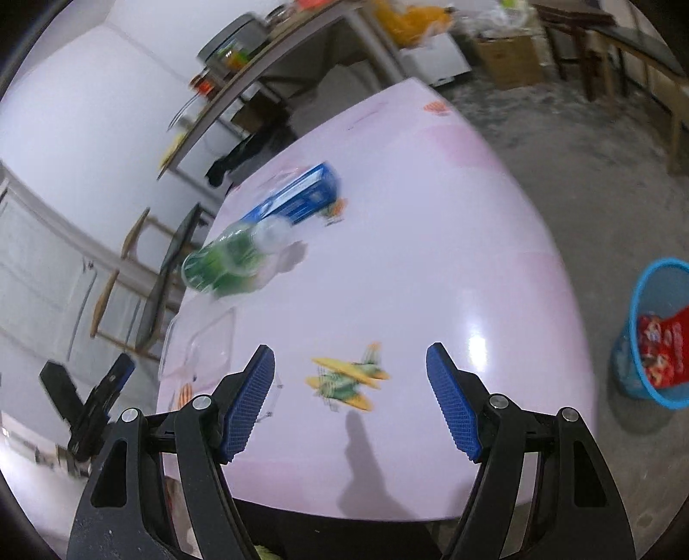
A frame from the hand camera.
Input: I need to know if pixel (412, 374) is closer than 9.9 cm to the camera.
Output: no
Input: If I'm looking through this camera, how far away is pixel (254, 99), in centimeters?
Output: around 144.0 cm
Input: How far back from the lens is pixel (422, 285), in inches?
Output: around 6.9 in
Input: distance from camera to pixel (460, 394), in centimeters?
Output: around 7.7 cm
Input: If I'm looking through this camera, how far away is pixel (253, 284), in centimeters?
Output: around 31.2 cm
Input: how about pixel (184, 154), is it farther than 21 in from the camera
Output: yes
